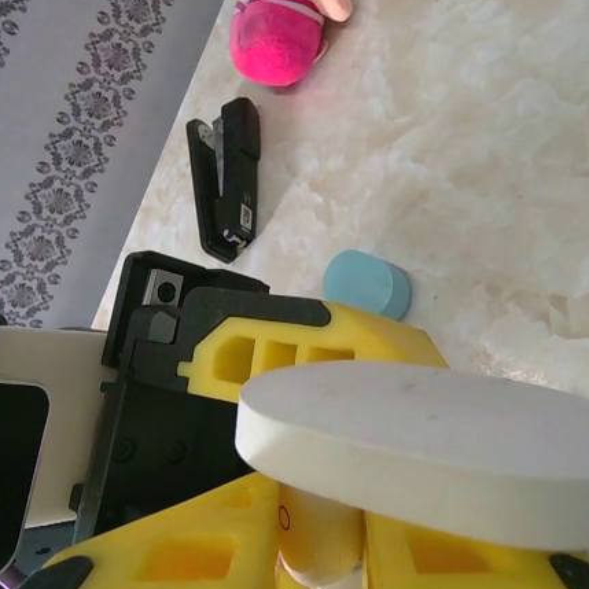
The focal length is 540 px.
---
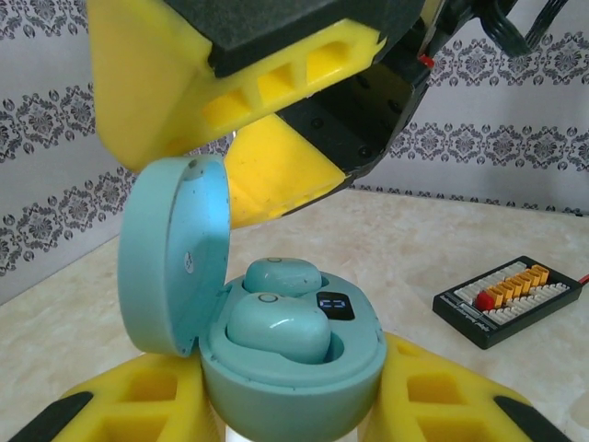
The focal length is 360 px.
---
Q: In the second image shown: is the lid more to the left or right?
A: left
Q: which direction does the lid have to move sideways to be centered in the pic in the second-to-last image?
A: left
